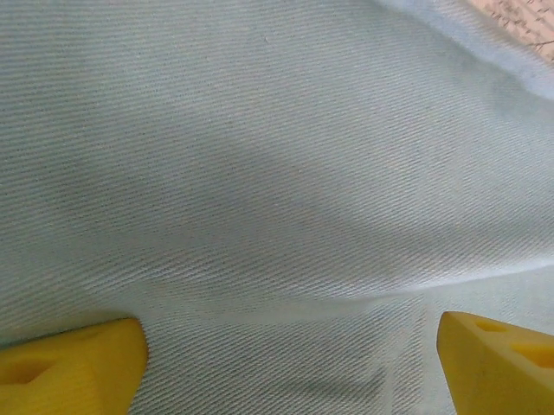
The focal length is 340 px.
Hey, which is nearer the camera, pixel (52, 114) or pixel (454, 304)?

Pixel (52, 114).

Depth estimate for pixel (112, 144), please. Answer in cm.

9.4 cm.

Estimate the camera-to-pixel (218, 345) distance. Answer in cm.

10.4 cm.

